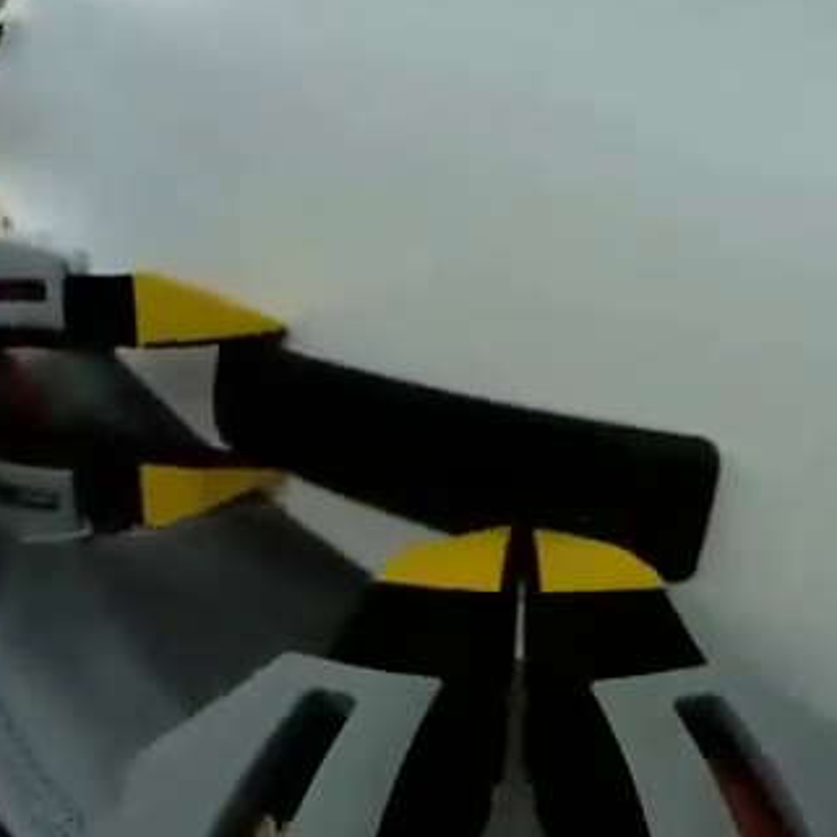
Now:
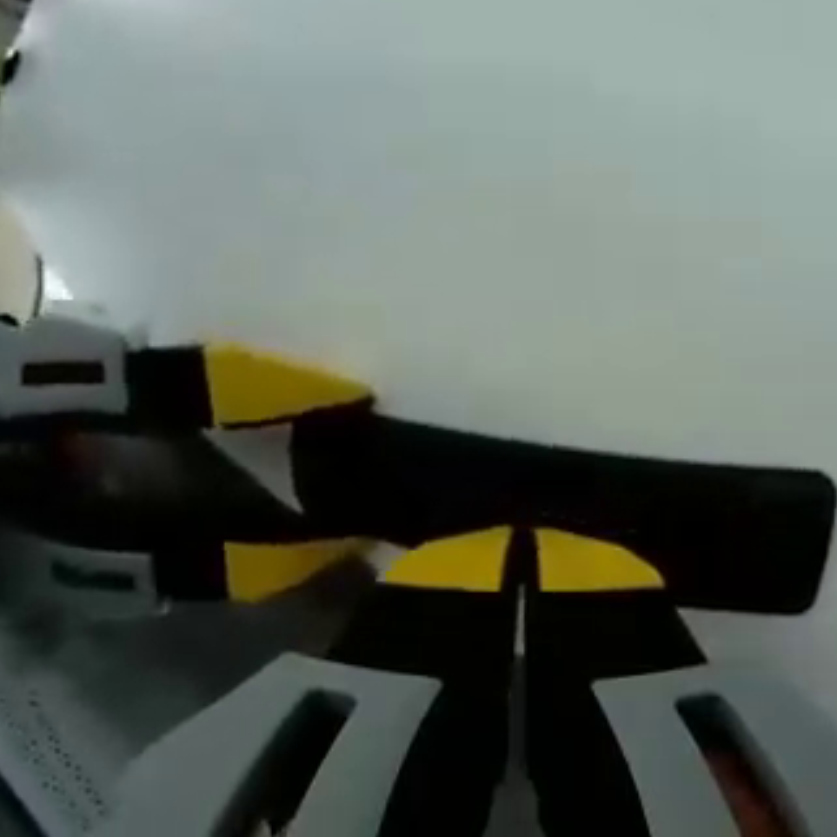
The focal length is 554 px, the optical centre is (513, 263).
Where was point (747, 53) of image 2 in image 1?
[665, 31]
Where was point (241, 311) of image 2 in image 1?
[189, 264]
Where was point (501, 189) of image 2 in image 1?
[428, 150]
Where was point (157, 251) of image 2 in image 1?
[119, 209]
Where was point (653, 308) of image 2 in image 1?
[559, 264]
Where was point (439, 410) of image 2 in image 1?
[358, 358]
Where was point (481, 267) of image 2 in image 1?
[404, 222]
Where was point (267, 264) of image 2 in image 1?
[215, 220]
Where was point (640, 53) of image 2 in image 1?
[564, 30]
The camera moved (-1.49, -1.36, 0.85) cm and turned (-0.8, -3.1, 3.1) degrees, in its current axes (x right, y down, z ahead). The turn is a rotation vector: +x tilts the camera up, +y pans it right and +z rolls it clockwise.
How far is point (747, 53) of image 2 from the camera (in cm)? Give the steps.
Same point in image 1: (665, 31)
Lens distortion: too large to triangulate
Depth by eye: about 12.7 cm
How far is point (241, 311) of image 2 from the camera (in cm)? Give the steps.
Same point in image 1: (189, 264)
Lens distortion: too large to triangulate
Depth by eye: about 18.8 cm
